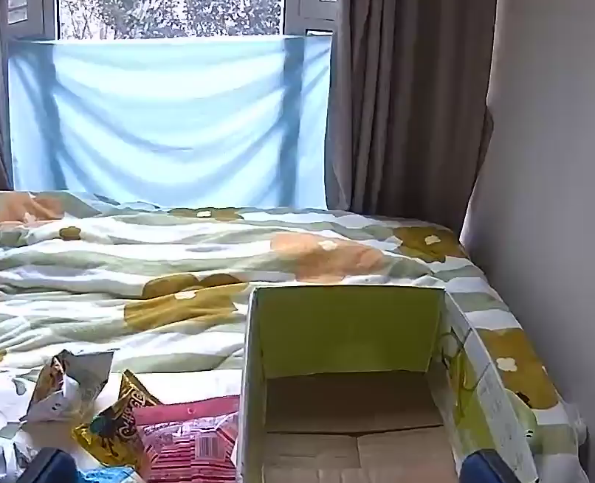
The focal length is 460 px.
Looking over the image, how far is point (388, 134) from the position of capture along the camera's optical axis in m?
1.55

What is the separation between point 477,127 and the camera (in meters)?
1.47

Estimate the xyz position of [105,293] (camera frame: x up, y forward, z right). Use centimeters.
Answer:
(-11.4, 102.0, -46.2)

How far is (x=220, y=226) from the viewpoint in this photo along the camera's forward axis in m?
1.30

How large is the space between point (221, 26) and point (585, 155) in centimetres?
127.3

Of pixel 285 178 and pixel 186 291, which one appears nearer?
pixel 186 291

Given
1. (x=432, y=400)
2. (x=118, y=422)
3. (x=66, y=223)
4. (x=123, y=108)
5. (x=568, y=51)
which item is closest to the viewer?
(x=118, y=422)

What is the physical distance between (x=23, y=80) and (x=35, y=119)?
0.547 feet

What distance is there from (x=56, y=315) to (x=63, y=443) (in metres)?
0.56

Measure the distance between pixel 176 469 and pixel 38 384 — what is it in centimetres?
22.5

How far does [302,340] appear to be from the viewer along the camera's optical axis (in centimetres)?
55.4

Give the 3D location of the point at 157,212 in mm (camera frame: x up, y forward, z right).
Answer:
(101, 1403, -444)

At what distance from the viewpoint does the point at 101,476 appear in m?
0.30

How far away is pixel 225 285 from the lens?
104.2cm

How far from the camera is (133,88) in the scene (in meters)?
1.53

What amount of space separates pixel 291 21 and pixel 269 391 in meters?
1.42

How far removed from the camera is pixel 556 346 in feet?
3.34

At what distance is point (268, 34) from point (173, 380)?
140.0 centimetres

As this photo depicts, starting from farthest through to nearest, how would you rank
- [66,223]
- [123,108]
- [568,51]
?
[123,108]
[66,223]
[568,51]

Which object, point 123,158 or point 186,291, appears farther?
point 123,158

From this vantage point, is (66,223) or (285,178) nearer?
(66,223)

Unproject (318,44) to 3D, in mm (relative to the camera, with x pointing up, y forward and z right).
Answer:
(726, 1545, 85)

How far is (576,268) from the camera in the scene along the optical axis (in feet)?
3.18
